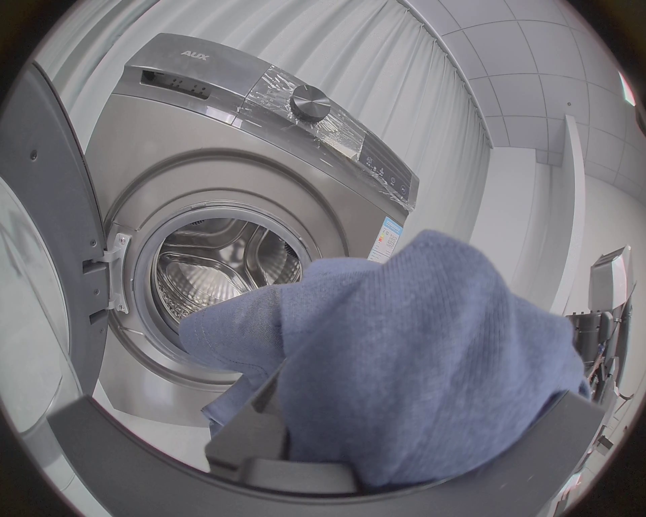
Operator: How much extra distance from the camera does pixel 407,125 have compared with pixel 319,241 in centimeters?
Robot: 59.2 centimeters
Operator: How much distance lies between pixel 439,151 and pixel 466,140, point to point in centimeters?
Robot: 75.1 centimeters
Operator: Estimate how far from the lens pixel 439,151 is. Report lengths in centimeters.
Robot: 109.3 centimeters
